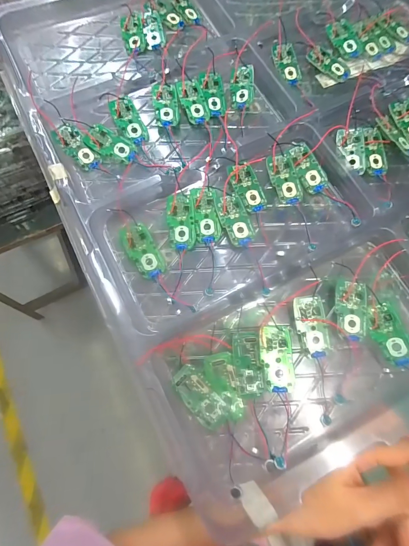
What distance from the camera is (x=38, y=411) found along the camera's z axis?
985 millimetres

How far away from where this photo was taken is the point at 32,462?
941 millimetres

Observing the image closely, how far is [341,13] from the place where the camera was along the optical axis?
27.0 cm

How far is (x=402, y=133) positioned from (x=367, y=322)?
15.3 centimetres

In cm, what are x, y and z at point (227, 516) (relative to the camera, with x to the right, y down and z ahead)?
(1.3, 13.2, 16.7)

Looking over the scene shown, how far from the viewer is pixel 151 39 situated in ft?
0.856

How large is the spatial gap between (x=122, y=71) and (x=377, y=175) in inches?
8.34

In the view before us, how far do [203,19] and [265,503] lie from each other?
0.362 meters

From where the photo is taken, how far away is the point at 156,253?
0.208m

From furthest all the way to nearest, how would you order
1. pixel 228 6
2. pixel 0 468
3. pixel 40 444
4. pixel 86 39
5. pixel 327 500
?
pixel 0 468
pixel 40 444
pixel 228 6
pixel 86 39
pixel 327 500

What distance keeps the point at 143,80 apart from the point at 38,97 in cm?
7.9

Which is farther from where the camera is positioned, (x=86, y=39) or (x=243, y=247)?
(x=86, y=39)

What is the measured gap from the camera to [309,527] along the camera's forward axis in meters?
0.216

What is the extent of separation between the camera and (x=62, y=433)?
3.338 feet

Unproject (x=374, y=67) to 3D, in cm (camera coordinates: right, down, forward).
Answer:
(14.5, -17.5, 26.2)

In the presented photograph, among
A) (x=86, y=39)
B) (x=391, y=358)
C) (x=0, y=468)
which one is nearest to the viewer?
(x=391, y=358)

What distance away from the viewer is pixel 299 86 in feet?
0.849

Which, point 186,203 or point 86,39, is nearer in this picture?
point 186,203

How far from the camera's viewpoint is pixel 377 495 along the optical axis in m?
0.208

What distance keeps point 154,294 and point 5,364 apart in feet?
3.523

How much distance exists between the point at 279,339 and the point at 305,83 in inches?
8.49

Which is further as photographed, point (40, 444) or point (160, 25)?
point (40, 444)

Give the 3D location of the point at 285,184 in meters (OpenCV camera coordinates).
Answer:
(0.059, -0.064, 0.223)
